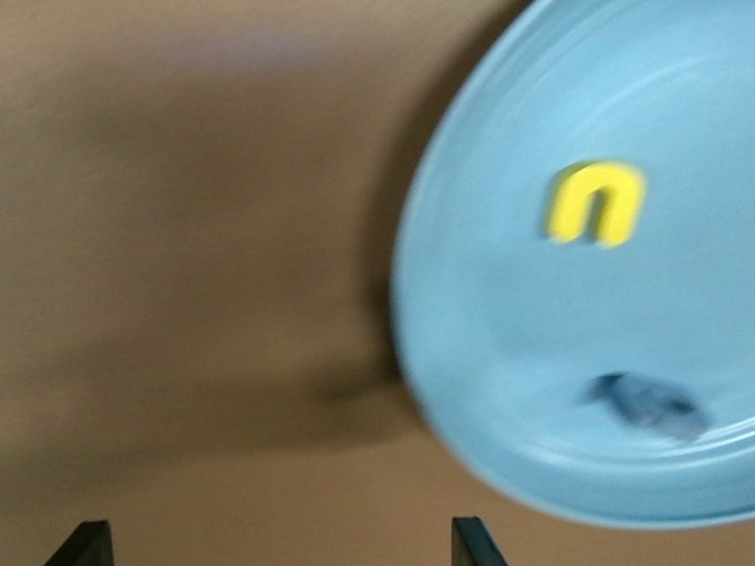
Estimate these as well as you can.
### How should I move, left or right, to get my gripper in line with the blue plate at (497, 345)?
Right.

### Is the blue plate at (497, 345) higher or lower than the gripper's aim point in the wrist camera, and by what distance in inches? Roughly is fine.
Up by 2 inches.

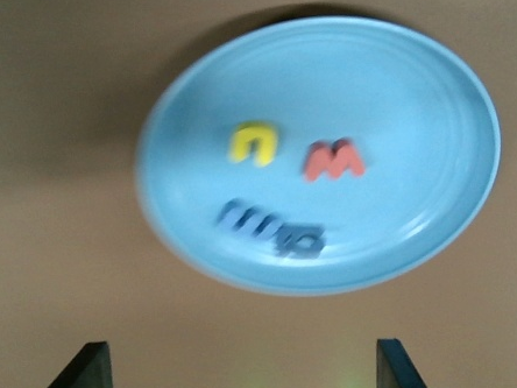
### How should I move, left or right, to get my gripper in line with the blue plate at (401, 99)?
Right.

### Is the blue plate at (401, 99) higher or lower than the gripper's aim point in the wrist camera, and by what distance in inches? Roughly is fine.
Up by 4 inches.

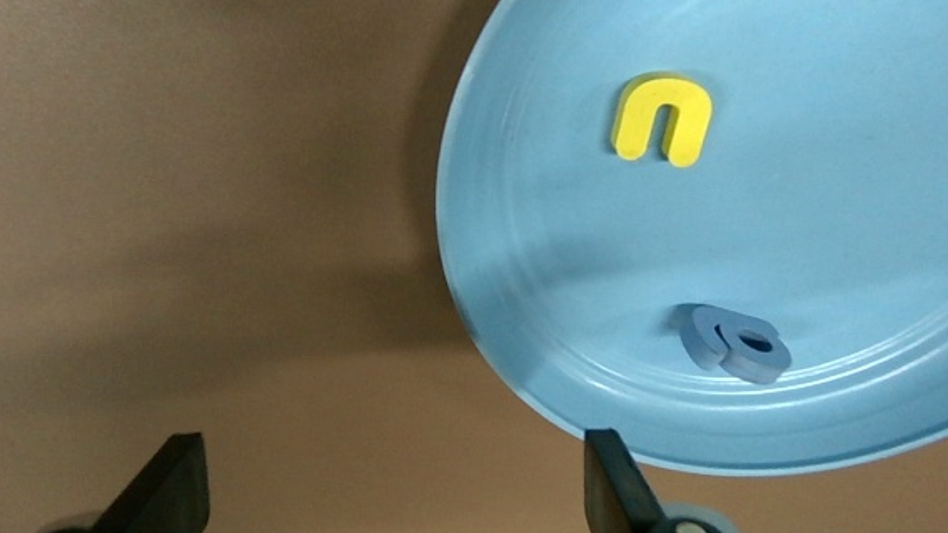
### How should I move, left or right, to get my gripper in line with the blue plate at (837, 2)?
Right.

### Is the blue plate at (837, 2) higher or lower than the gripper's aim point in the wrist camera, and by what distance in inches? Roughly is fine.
Up by 4 inches.

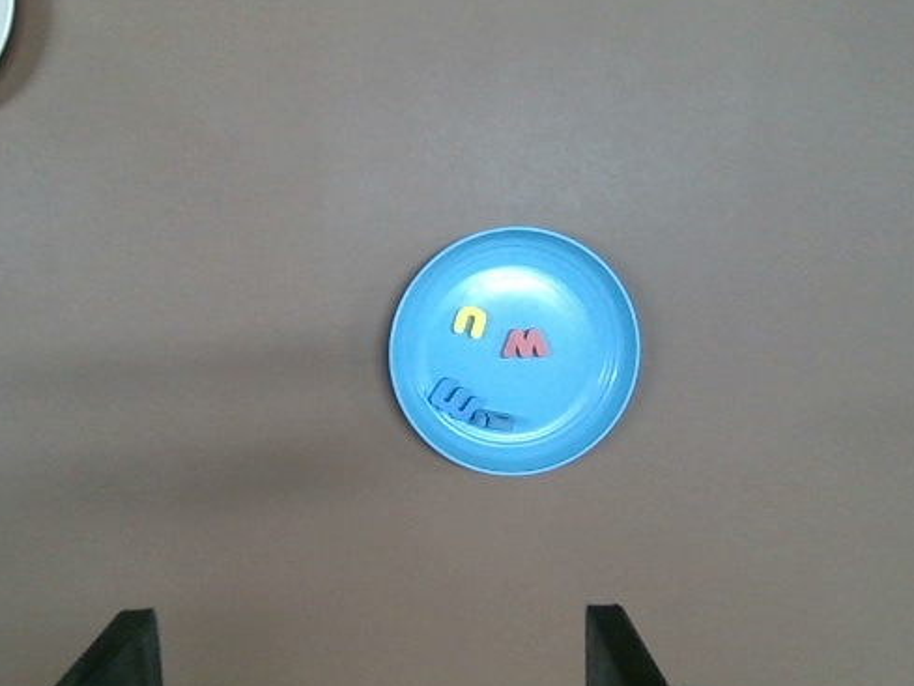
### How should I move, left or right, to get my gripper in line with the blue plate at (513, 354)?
Right.

